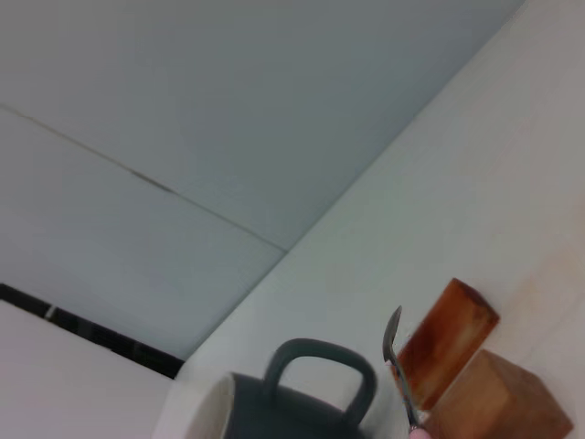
The cup at x=275, y=402 — depth? Measure in mm. Just the number.
Answer: 280
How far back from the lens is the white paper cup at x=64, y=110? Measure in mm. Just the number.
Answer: No white paper cup in this image.
Give me the range from the camera to pixel x=255, y=122. Measure in mm. Just the number.
Answer: 544
